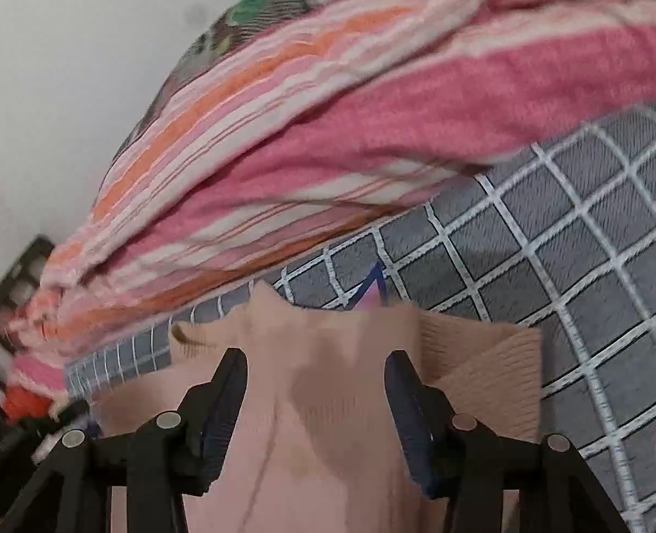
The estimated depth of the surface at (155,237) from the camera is 32.4 centimetres.
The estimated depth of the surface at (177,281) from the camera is 34.5 centimetres.
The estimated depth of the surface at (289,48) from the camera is 23.9 centimetres.
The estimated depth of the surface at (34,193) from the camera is 75.9 centimetres.
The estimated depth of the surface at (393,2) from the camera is 21.2 centimetres.
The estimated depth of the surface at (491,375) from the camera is 13.0 centimetres.
